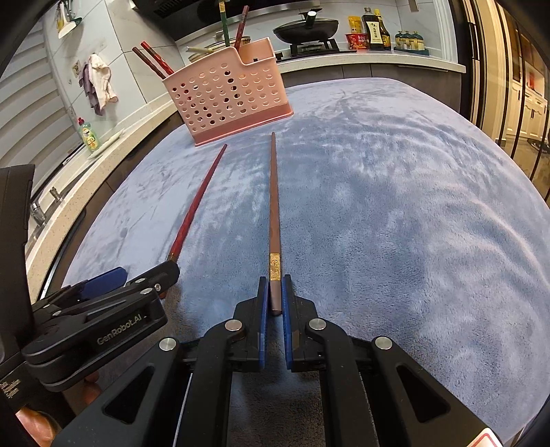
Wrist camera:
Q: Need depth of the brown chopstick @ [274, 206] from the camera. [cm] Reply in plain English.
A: Relative to the camera, the brown chopstick @ [274, 206] sits at a depth of 16.9 centimeters.
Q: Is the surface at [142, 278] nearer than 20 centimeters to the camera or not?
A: Yes.
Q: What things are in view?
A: Chopsticks, a basket with holes, a pan, bottles, hanging cloths, a tap and a black gripper.
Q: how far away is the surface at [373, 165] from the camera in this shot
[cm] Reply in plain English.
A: The picture puts the surface at [373, 165] at a depth of 17.1 centimeters.
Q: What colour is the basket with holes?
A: The basket is pink.
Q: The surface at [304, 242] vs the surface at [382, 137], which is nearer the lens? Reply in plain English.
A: Measured from the camera, the closer of the surface at [304, 242] and the surface at [382, 137] is the surface at [304, 242].
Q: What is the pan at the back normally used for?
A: It is normally used for cooking food on a stove.
